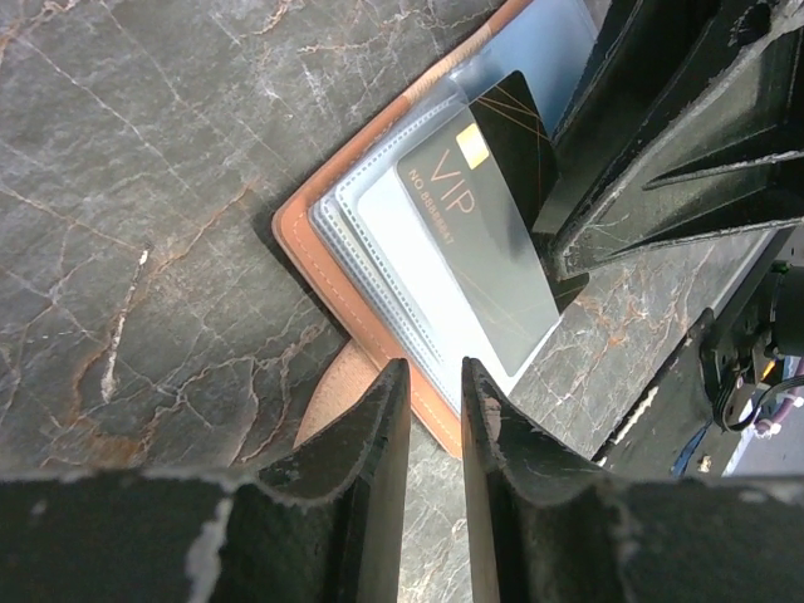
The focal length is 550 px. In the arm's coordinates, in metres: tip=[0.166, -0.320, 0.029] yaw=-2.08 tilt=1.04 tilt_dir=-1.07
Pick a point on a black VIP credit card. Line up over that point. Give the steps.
Black VIP credit card: pixel (466, 189)
Spot straight below the gripper: (386, 361)
Gap right in the image ≈ 0.017 m
Gap up in the image ≈ 0.051 m
Image right, in the arm's axes = (cos(yaw), sin(yaw)) = (cos(-2.08), sin(-2.08)) = (-0.487, -0.873)
Image up, in the arm's axes = (-sin(yaw), cos(yaw)) = (0.873, -0.487)
Move = gap right × image right + gap up × image up = 0.017 × (-0.487, -0.873) + 0.051 × (0.873, -0.487) = (0.036, -0.040) m
Target = tip + move = (0.166, -0.320) + (0.036, -0.040) = (0.202, -0.360) m
Distance to move = √(0.036² + (-0.040)²) = 0.054 m
Lined up to begin with (within 0.02 m)? 0.054 ≥ 0.02, so no
